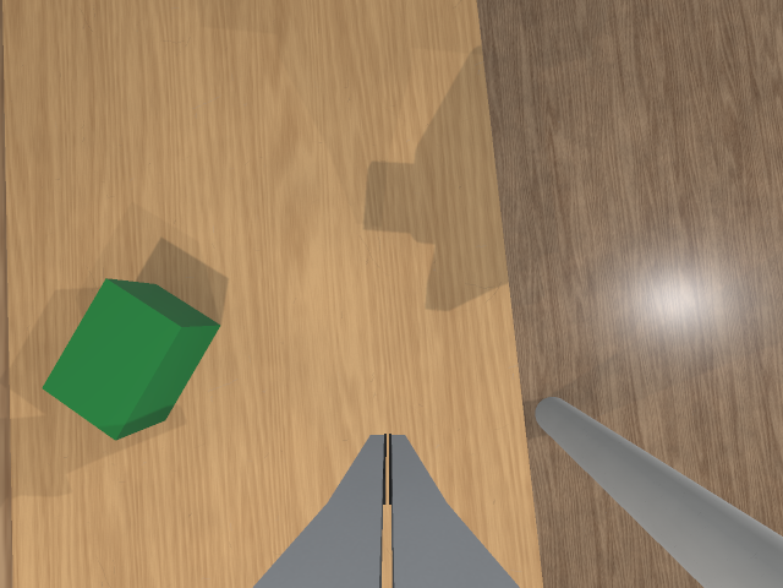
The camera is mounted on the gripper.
How far forward is the block, measured from the fingertips along where the gripper points, in centimeters?
4.9cm
How much should the claw move across and up or down to aim at the block, in centimeters?
Left by 11.3cm; up by 1.1cm
Based on this wrist cam shot, is the surface at x=3, y=147 left of where the TCP is now? (yes/no)
Yes
How far off is the surface at x=165, y=289 from the fingertips in each gripper direction, in centimeters?
Left by 11.8cm; up by 3.4cm; forward by 8.7cm
How do I reposition the tool tip sideways and up or down so it's aimed at the surface at x=207, y=256, in centimeters?
Left by 9.5cm; up by 5.1cm
